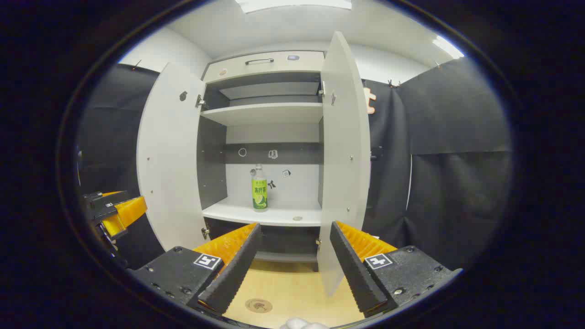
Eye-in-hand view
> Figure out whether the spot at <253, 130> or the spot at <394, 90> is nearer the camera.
the spot at <253, 130>
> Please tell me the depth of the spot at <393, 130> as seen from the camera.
89.1 cm
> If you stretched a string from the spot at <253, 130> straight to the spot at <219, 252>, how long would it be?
67.3 cm
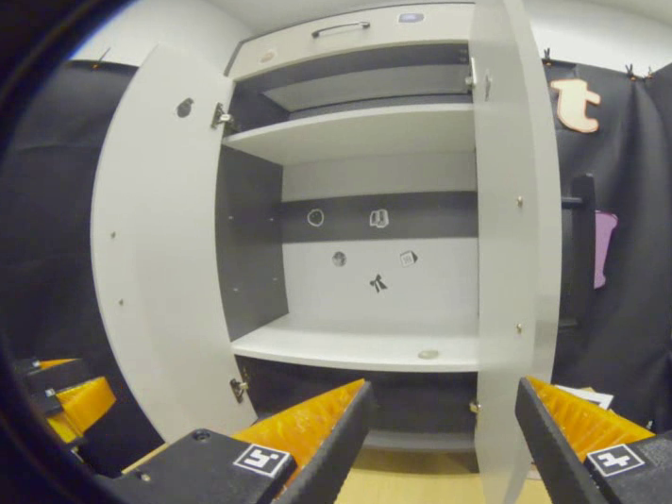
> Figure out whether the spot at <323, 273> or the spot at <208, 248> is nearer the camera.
the spot at <208, 248>
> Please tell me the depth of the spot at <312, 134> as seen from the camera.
53.3 cm
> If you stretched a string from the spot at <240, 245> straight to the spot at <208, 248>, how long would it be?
9.9 cm
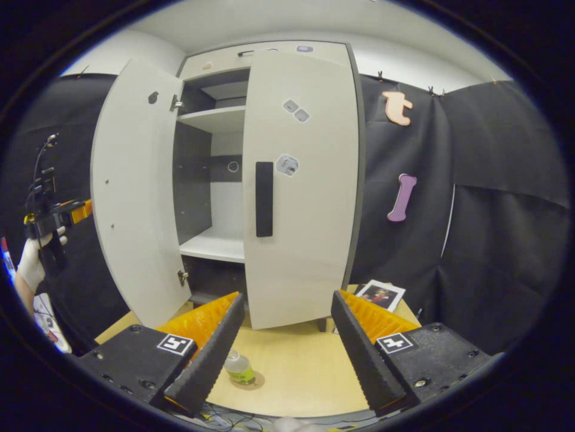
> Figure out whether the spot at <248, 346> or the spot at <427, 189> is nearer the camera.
the spot at <248, 346>
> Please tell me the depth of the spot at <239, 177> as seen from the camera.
67.4 cm
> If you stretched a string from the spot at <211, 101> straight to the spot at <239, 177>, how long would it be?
37.9 cm
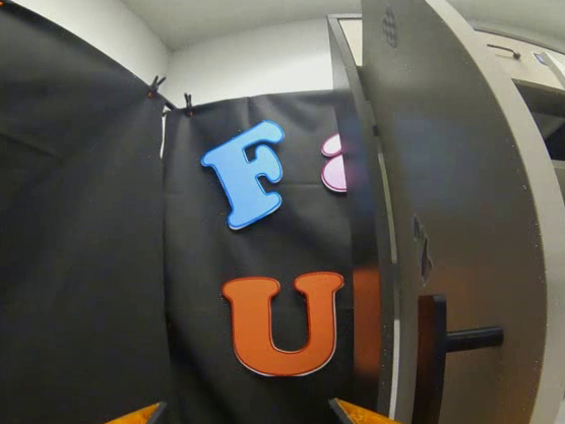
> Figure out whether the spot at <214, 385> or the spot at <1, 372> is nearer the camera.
the spot at <1, 372>
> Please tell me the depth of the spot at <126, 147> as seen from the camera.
79.9 cm
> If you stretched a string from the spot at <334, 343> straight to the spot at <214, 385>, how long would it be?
36.6 cm
